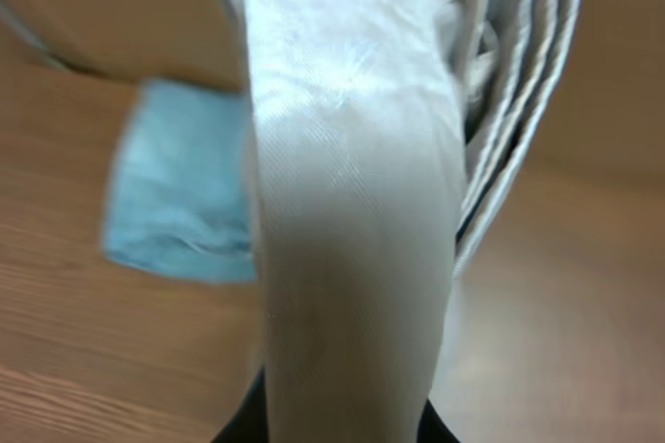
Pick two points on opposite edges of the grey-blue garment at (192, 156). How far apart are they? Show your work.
Physical size ≈ 24.6 cm
Edge pixels: (174, 277), (203, 88)
Apparent size = √((203 − 174)² + (277 − 88)²) = 191 px
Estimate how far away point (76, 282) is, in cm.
50.7
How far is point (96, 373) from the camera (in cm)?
46.8
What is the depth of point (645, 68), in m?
0.36
